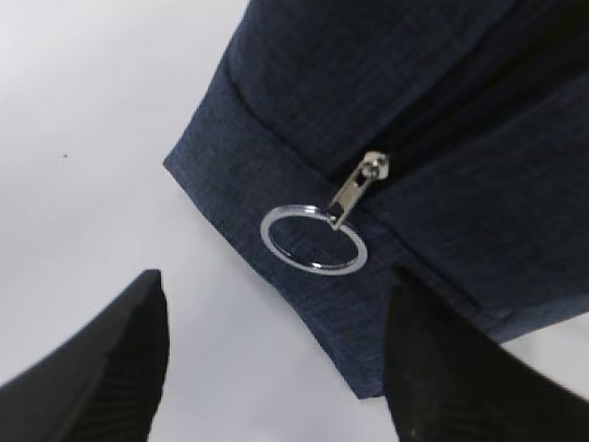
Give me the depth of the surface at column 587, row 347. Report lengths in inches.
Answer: approximately 9.2 in
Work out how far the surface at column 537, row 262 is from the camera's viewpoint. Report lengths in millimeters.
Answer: approximately 118 mm
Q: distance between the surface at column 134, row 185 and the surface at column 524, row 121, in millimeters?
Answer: approximately 155 mm
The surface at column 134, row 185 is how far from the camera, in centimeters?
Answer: approximately 21.1 cm
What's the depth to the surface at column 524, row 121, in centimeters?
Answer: approximately 9.7 cm
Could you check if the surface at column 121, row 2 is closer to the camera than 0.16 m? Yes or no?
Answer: no
